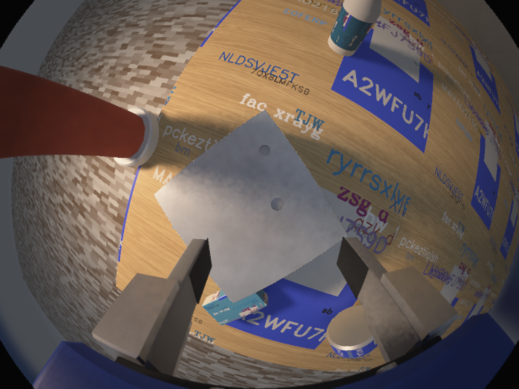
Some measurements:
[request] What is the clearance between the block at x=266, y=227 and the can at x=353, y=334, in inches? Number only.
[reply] 5.7
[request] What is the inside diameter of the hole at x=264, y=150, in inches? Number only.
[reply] 0.4
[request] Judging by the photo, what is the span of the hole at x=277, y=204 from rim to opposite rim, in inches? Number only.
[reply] 0.4
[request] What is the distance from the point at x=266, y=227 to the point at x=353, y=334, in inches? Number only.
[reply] 7.9
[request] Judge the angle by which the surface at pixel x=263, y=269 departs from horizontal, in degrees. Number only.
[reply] 0
